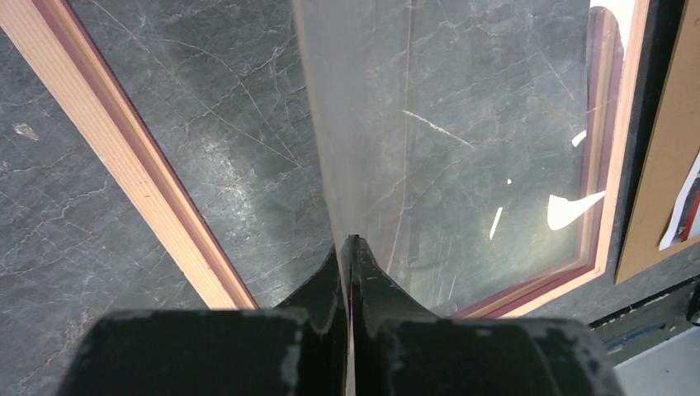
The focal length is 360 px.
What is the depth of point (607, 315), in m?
0.452
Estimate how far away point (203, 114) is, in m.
0.195
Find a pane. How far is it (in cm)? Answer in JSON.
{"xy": [453, 96], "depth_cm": 23.9}
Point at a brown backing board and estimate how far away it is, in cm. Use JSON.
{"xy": [40, 24], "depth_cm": 15.4}
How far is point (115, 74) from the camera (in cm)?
17.3
